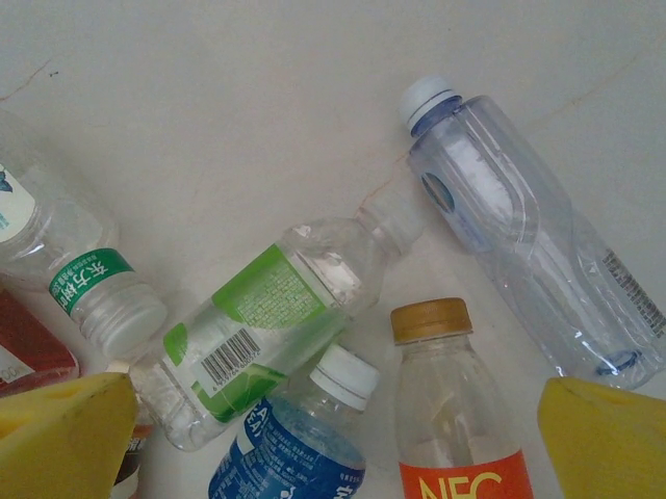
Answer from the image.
Query: Please determine how far apart the point at (416, 204) and the orange-label bottle located at (447, 415) are.
Result: about 122 millimeters
Query: Could you work out the distance between the point at (599, 197) and the point at (650, 268)?
Result: about 50 millimeters
Query: I want to know how far the point at (650, 268) is from the camera.
Result: about 234 millimeters
Query: Give me the range from the camera to the orange-label bottle located at (447, 415).
Result: about 186 millimeters
Query: how far away is the point at (197, 285) from the camera in this shot
Result: about 252 millimeters
Query: Which lies at a shorter distance from the camera: the point at (524, 323) or the point at (599, 197)?
Result: the point at (524, 323)
Query: Check whether the point at (416, 204) lies at a greater depth than the point at (490, 117). Reply YES or NO.
Result: YES
